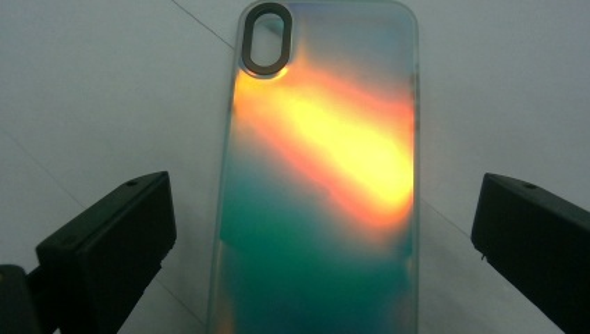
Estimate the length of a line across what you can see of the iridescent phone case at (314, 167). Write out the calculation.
Physical span ≈ 7.8 cm
Edges: (223, 167), (418, 167)
Apparent span = 418 − 223 = 195 px
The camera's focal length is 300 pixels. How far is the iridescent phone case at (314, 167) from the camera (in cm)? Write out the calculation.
Depth = focal length × physical span / apparent span = 300 × 7.8 / 195 = 12.0 cm
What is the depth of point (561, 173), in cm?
11.9
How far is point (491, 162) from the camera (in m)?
0.12
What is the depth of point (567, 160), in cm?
12.0
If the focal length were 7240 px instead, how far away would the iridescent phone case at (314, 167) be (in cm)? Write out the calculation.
Depth = focal length × physical span / apparent span = 7240 × 7.8 / 195 = 289.6 cm
